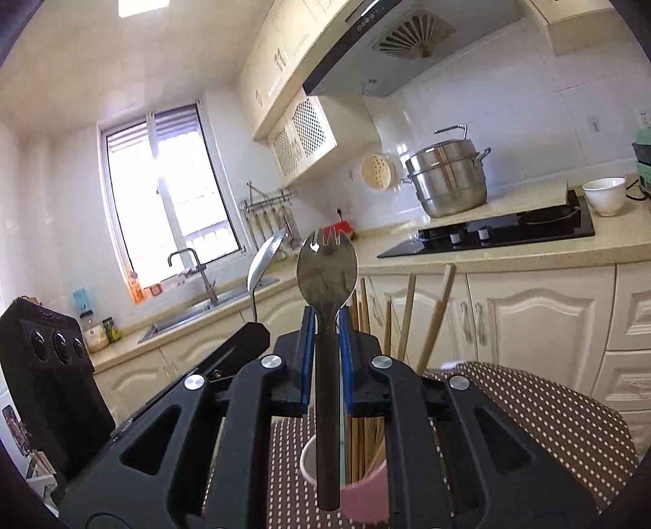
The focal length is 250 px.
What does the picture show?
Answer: A black gripper holds a metal spork upright in a kitchen with cream cabinets, a window and a stove.
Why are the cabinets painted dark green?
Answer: They aren't dark green; the cabinets are cream-coloured.
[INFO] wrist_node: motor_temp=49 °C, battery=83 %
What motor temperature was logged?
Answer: 49 °C
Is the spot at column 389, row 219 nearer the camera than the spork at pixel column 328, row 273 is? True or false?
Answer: False.
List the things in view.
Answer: Gripper, spork, spoon, chopsticks, pink cup, pot, cooktop, bowl, range hood, sink, window, cabinets
